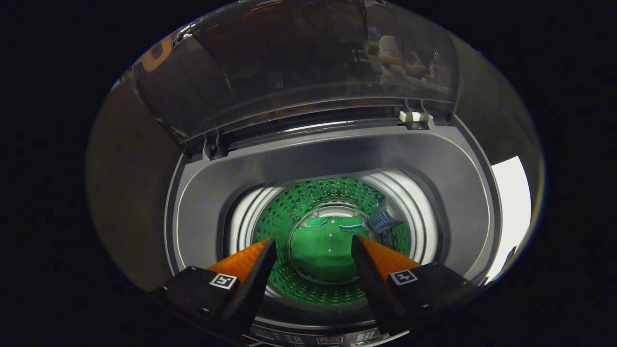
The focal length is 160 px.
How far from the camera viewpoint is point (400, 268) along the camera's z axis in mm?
78

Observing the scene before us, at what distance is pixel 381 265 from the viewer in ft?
0.287

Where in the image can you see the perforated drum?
[289, 212]

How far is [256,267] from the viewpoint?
0.092 meters

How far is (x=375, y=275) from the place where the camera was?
3.05 inches

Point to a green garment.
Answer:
(323, 250)

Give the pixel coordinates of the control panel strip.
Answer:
(328,338)

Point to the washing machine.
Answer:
(332, 154)

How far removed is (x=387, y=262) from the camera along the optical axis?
9.0 centimetres
